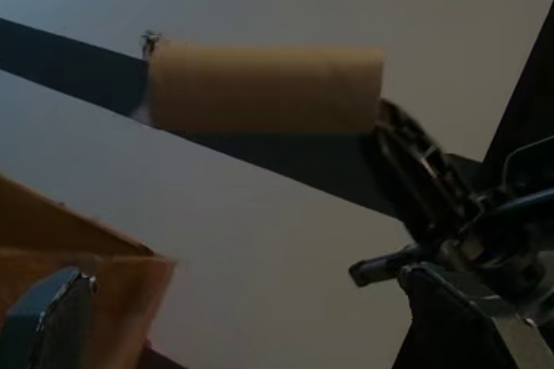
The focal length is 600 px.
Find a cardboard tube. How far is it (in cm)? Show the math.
Pixel: (209, 105)
Endpoints: (151, 85), (379, 93)
Apparent size = √((379 - 151)² + (93 - 85)²) = 228 px
True size ≈ 9.6 cm
Distance from the camera = focal length × true size / apparent size = 600 × 9.6 / 228 = 25.3 cm
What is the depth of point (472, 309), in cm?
8.7
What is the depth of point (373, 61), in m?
0.244
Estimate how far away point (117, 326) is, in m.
0.427
